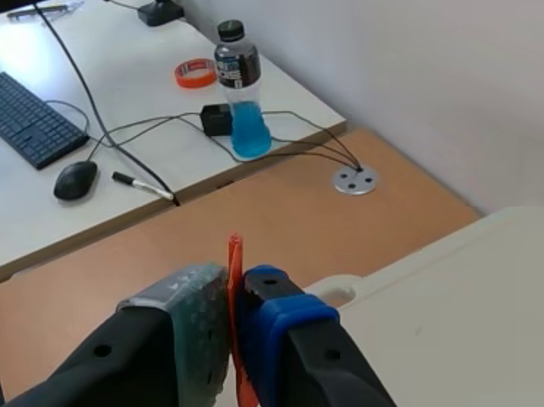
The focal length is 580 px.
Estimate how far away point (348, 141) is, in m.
1.01
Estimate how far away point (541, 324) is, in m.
0.45
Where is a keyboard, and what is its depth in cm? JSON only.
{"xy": [41, 136], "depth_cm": 108.4}
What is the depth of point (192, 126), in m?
1.07
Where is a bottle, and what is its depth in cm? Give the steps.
Location: (238, 56)
Endpoints: (230, 20), (257, 157)
Apparent size = sqrt((257 - 230)^2 + (157 - 20)^2) = 140 px
Physical size: about 22.7 cm
Depth = focal length * physical size / apparent size = 580 * 22.7 / 140 = 94.0 cm
